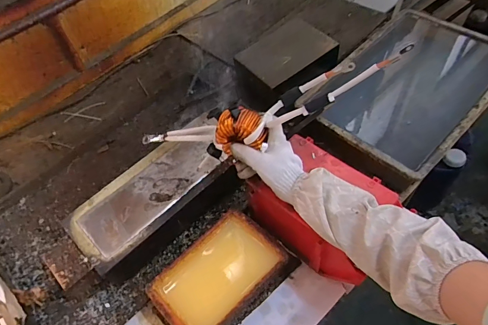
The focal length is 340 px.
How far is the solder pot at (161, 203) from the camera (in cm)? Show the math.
Endpoints: (85, 256), (211, 157)
Actual span: about 30.2 cm
Span in the image = sqrt((211 - 85)^2 + (256 - 157)^2) = 160 px
Depth = focal length * actual span / span in the image = 340 * 30.2 / 160 = 64.2 cm
